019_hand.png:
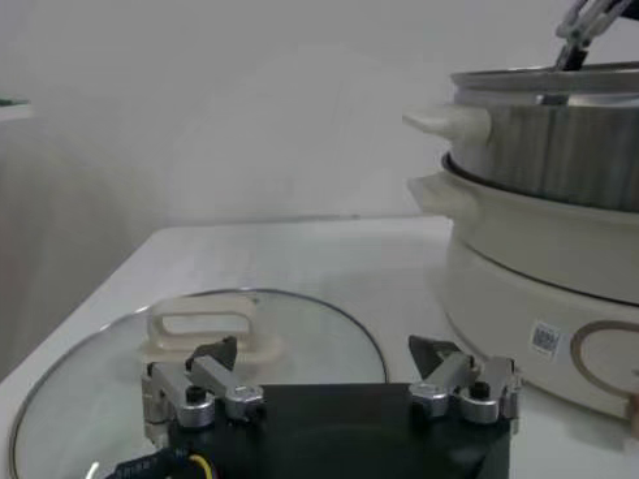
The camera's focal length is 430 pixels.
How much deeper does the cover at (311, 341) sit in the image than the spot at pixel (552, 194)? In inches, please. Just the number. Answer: 5.0
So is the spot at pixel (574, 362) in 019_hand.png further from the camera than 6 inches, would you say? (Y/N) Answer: Y.
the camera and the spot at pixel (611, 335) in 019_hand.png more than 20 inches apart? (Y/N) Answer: N.
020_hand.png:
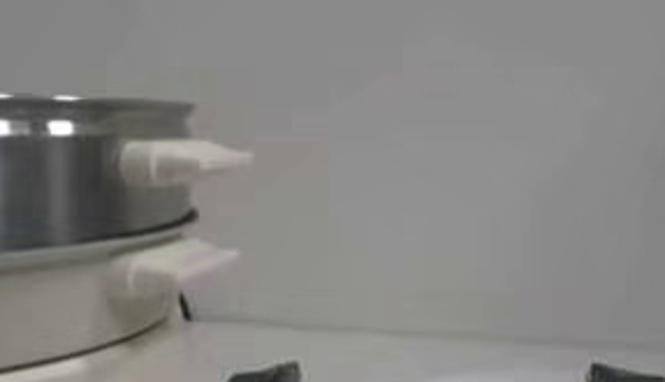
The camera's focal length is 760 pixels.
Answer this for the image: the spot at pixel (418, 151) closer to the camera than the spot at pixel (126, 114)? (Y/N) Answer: N.
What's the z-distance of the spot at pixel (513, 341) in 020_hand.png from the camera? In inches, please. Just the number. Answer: 28.8
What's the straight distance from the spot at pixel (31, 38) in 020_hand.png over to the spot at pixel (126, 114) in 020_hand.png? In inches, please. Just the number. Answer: 18.0
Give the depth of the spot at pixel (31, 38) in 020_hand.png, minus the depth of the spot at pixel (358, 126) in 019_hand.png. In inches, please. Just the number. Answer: 6.8
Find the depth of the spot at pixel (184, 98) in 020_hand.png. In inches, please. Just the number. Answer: 31.2
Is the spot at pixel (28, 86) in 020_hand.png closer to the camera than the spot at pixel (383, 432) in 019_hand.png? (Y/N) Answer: N.
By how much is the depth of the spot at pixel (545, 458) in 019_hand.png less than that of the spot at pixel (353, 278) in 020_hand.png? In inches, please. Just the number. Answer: 19.7
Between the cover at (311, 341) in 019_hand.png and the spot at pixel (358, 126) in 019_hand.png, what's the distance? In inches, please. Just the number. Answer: 14.9
